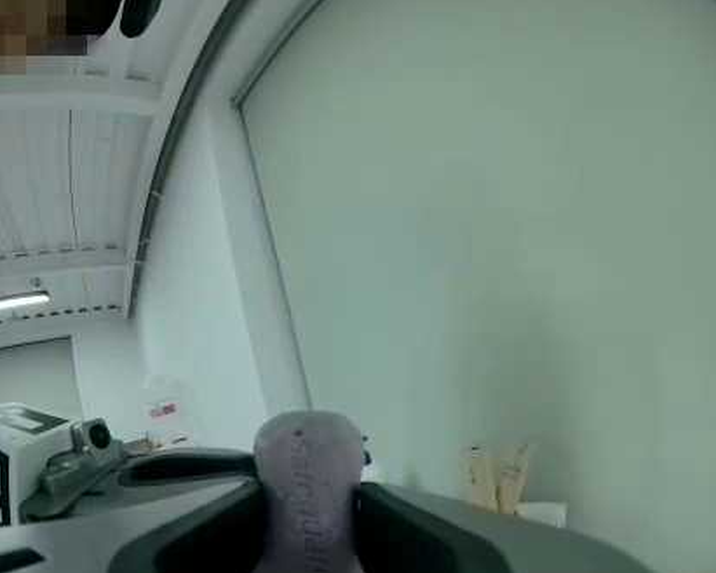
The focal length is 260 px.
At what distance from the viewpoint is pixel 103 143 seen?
50.53 inches

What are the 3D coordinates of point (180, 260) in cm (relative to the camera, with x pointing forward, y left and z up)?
(139.6, 105.7, 20.6)

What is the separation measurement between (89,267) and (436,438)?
11.141 ft

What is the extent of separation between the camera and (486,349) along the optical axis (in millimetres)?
546

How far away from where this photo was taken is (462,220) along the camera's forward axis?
0.600 metres

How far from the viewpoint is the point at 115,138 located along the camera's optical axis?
131.6cm

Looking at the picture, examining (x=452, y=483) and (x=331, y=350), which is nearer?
(x=452, y=483)

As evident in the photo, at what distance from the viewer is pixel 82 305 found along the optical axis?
9.194 ft

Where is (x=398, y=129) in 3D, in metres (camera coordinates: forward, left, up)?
(0.703, -0.117, 0.424)

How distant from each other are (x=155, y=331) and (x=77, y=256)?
1.315 metres

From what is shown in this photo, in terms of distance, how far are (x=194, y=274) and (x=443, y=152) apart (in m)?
1.226

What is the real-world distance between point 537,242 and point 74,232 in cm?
331.3

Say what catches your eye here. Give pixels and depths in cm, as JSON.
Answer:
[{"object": "soap", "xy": [309, 511], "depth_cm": 8.3}]

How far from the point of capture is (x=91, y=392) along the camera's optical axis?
8.342 ft

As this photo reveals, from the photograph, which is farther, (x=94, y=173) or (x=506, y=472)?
(x=94, y=173)

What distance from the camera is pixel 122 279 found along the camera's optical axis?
270.2 cm

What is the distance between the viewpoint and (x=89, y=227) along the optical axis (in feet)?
5.908

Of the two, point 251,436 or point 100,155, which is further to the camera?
point 100,155
